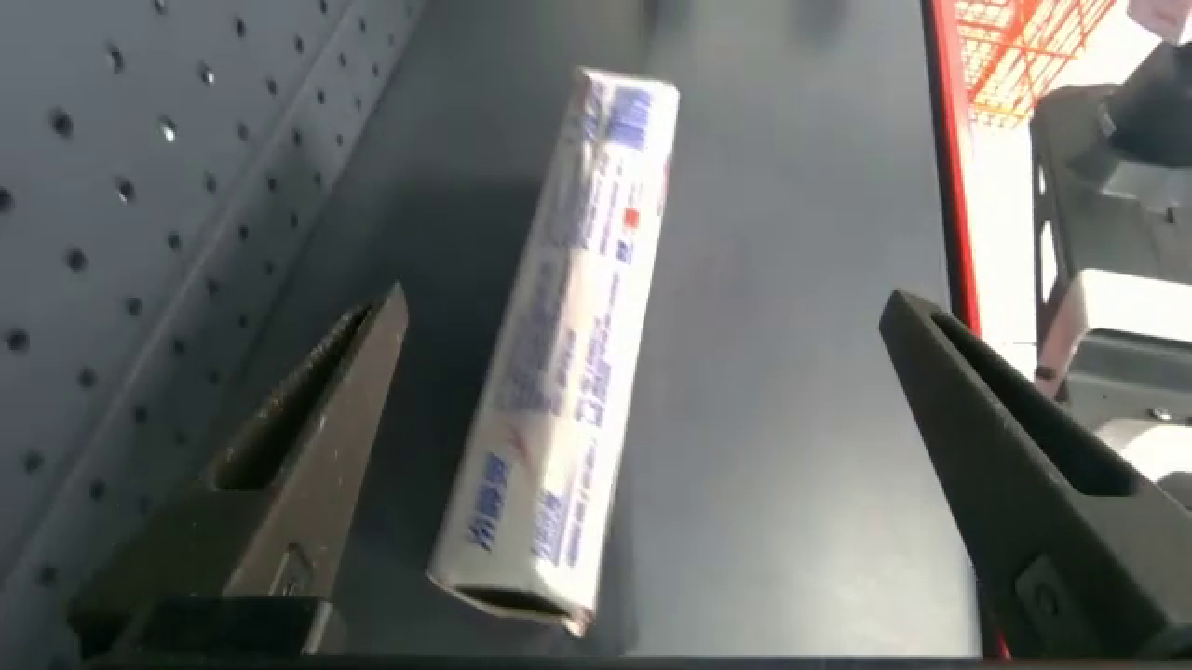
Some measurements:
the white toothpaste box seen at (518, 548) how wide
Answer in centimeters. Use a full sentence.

The white toothpaste box seen at (518, 548) is roughly 4.2 cm across.

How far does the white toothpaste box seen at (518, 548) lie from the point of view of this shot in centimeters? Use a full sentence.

The white toothpaste box seen at (518, 548) sits 15.4 cm from the camera.

